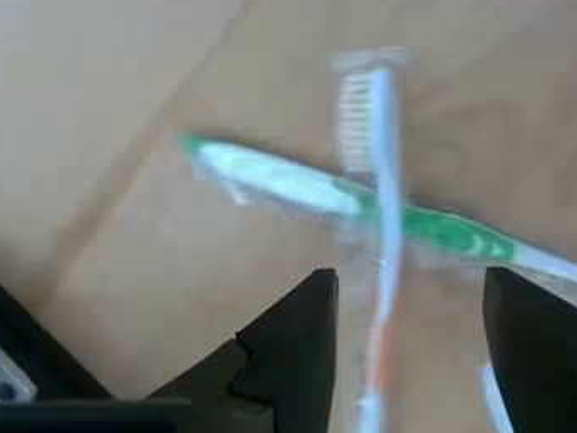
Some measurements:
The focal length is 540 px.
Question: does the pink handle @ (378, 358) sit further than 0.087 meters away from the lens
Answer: Yes

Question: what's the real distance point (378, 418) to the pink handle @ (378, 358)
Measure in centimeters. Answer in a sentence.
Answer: The segment joining point (378, 418) and the pink handle @ (378, 358) has a length of 2.6 centimeters.

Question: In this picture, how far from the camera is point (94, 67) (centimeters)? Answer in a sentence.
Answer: From where the picture was taken, point (94, 67) is about 21.2 centimeters away.

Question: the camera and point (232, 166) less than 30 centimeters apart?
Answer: Yes

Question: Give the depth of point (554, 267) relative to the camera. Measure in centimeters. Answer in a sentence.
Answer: Looking through the camera, point (554, 267) is about 16.0 centimeters away.

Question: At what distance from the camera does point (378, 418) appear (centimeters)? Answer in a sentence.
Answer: Point (378, 418) appears at a camera distance of 20.8 centimeters.

